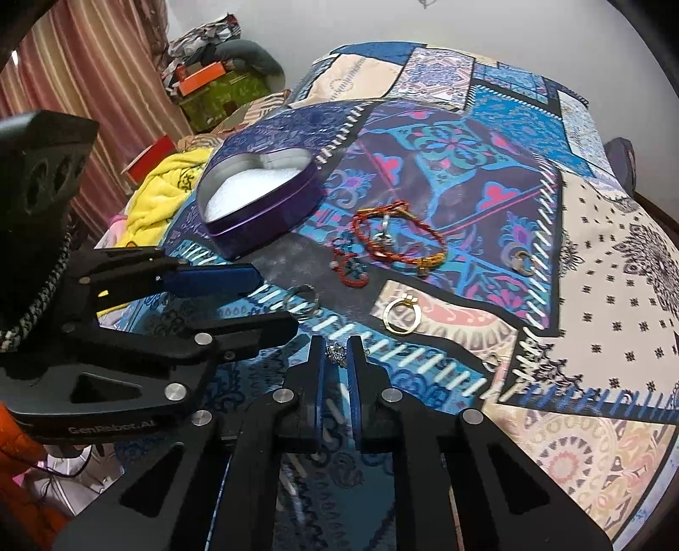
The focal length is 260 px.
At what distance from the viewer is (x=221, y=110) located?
1207mm

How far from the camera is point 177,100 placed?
1.18 metres

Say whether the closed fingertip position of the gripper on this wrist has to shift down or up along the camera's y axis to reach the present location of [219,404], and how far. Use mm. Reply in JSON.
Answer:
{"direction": "down", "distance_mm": 27}

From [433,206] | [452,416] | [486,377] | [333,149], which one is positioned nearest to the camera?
[452,416]

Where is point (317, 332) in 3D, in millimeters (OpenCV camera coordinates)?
(-7, 27, 138)

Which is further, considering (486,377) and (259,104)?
(259,104)

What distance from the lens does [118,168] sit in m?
1.17

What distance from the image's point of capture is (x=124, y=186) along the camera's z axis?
123.5cm

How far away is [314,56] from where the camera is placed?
1.12 metres

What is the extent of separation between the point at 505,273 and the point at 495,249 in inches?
0.77

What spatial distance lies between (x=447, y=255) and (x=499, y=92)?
529mm

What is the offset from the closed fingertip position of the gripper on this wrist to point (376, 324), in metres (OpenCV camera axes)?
(0.023, -0.013, 0.006)

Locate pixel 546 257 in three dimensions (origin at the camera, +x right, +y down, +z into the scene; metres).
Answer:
(0.152, -0.016, 0.138)

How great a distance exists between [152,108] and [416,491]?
202.4cm

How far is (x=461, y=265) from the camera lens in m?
0.15

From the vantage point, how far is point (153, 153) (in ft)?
2.96

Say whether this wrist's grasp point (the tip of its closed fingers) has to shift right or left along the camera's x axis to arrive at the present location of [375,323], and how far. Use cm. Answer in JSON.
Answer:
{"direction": "right", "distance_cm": 2.2}

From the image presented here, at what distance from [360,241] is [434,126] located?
0.15 metres

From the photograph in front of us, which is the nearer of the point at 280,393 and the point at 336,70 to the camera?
the point at 280,393

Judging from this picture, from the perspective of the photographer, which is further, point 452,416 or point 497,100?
point 497,100

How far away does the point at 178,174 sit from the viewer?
0.44 metres

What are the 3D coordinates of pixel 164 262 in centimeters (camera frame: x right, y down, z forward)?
(-9.5, -1.0, 12.8)

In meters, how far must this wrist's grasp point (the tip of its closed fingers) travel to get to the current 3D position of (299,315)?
0.03

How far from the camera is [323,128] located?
24.9 cm

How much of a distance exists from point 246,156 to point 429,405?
23.2 centimetres

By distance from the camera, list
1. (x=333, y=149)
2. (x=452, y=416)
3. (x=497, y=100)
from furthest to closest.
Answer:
(x=497, y=100) > (x=333, y=149) > (x=452, y=416)
